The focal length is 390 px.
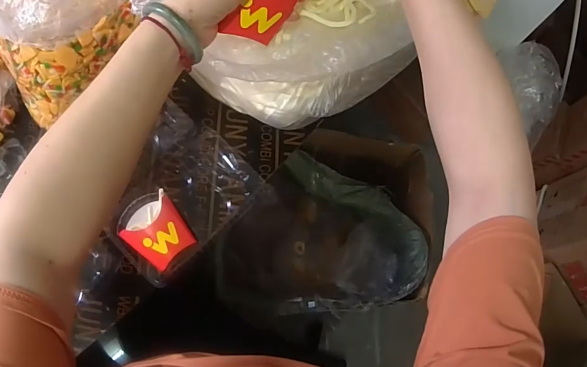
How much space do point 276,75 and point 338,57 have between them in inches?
2.59

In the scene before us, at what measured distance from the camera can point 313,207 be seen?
845 mm

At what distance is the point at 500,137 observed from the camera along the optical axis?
26.5 centimetres

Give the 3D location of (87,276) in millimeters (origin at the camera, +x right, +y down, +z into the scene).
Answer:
(-253, 129, 440)

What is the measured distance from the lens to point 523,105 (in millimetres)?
1197

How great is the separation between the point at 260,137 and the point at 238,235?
1.391 feet

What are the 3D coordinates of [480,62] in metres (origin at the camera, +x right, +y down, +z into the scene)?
(0.141, -0.080, 0.255)

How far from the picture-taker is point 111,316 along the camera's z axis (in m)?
0.450

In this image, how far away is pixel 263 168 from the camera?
0.557 metres

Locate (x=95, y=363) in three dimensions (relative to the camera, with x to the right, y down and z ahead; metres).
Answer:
(-0.322, 0.335, 0.575)

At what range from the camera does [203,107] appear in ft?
1.814

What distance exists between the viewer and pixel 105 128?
251 mm

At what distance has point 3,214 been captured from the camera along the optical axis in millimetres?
210

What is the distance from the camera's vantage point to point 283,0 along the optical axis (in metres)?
0.333
